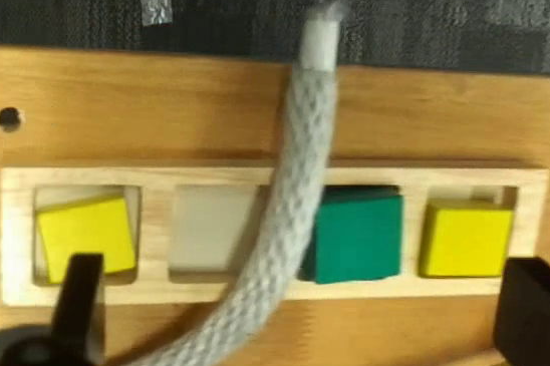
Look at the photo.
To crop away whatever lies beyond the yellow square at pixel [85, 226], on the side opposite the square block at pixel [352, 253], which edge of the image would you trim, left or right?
left
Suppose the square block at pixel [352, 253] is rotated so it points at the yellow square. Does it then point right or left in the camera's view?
left
